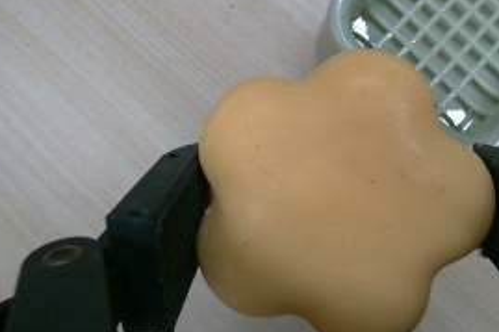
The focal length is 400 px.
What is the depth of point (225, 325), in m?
0.167
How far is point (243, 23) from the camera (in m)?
0.178
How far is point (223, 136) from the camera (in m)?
0.078
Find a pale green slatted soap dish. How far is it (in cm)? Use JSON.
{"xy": [490, 0], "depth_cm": 17.4}
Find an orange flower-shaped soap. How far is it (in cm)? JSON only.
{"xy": [355, 197], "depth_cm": 7.6}
